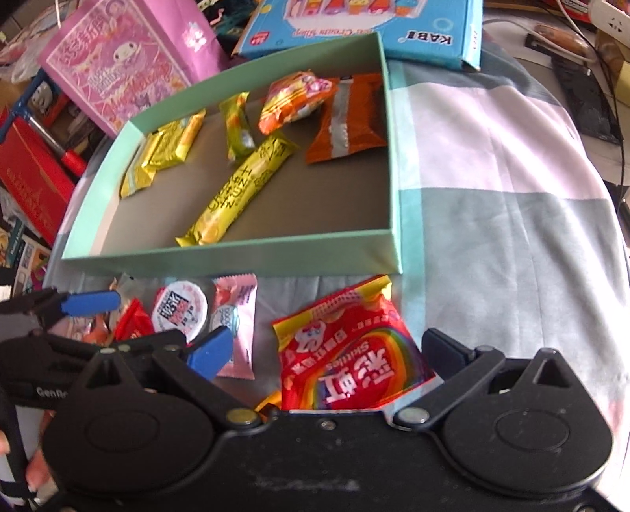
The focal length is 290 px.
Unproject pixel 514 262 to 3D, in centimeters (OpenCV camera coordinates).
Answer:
(12.4, 0.1, 16.5)

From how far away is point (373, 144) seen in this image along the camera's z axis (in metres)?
0.216

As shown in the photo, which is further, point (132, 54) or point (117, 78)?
point (117, 78)

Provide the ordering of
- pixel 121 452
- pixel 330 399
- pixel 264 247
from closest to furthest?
pixel 121 452 < pixel 330 399 < pixel 264 247

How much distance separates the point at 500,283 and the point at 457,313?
0.036 metres

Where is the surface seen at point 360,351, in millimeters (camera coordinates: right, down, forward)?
(17, 47, 144)

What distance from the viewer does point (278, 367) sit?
0.185 metres

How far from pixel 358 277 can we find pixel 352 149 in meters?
0.104

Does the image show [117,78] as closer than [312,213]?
No

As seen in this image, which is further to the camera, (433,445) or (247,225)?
(247,225)

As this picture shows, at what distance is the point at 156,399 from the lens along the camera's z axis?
54 mm

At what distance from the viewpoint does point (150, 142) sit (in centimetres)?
33.2

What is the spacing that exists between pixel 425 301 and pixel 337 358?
6.6 cm

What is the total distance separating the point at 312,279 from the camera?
203 mm

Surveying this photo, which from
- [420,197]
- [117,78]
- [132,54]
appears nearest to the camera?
[420,197]

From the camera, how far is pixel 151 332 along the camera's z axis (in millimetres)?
214

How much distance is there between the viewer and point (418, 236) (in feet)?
0.624

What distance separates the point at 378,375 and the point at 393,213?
7.9 cm

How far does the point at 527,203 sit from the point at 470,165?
0.054 meters

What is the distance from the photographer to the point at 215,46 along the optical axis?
0.369 metres

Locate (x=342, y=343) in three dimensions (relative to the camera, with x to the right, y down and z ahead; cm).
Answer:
(0.9, 4.5, 15.5)

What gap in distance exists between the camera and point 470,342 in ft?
0.509

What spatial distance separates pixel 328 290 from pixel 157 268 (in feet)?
0.481
